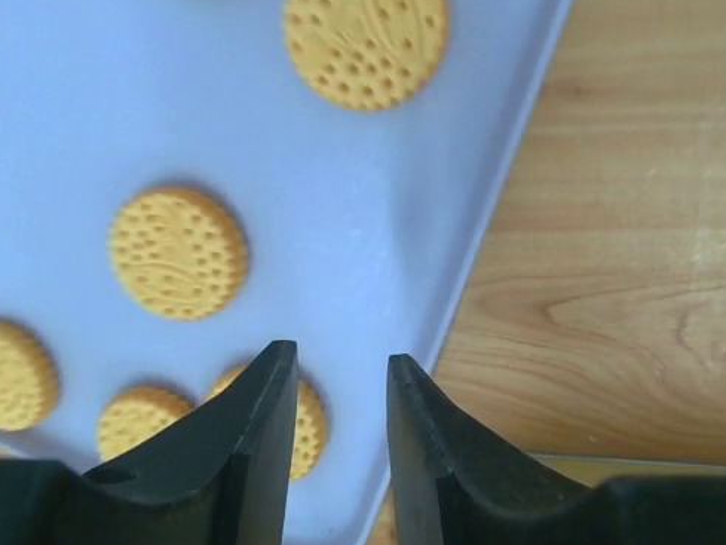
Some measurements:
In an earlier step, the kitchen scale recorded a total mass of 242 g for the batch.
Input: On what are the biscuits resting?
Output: On a light blue tray.
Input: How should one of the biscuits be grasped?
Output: Gently, by its edges, to avoid breakage.
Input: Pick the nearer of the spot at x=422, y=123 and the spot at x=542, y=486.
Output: The spot at x=542, y=486.
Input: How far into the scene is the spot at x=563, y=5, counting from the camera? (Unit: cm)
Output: 17.4cm.
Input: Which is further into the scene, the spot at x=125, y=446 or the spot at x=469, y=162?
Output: The spot at x=125, y=446.
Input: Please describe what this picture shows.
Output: Several round, golden items with patterned tops rest on a light blue surface with a raised edge, beside wood-grain material, with two dark gripper fingers in the foreground.
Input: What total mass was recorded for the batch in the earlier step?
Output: 242 g
